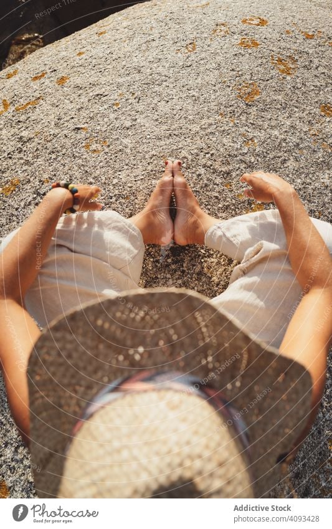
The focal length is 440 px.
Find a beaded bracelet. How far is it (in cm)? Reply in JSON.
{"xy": [73, 192], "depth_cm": 98.2}
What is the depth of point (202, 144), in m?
1.125
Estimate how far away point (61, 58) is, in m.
1.278
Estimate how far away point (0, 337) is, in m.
0.778
